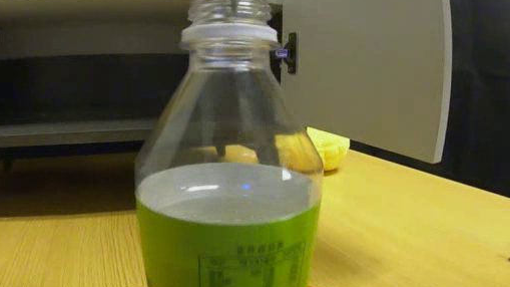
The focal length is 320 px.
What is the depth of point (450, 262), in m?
0.280
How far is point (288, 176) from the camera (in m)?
0.096
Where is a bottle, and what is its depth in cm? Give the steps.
Position in the image: (227, 160)
Endpoints: (136, 202), (319, 202)
Apparent span = 319 − 136 = 183 px
Real span ≈ 5.8 cm
Distance from the camera = focal length × real span / apparent span = 320 × 5.8 / 183 = 10.1 cm
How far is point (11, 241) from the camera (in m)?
0.305
